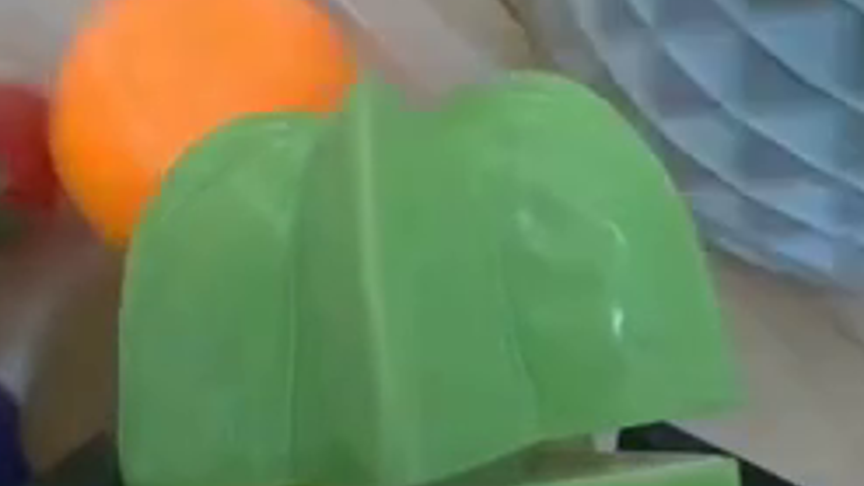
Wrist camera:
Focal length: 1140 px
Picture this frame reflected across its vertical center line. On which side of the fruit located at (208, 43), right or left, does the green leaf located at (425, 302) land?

left

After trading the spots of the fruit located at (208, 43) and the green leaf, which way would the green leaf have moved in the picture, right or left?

left

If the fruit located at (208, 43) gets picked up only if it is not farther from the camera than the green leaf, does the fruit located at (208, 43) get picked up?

no

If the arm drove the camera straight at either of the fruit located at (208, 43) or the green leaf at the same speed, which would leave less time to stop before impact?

the green leaf

